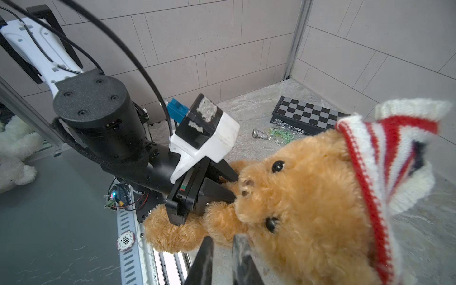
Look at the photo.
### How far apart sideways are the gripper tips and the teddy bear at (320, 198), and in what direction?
Right: 6.7 cm.

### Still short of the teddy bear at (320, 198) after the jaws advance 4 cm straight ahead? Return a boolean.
False

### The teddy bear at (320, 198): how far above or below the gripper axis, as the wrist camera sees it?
Up: 1.7 cm.

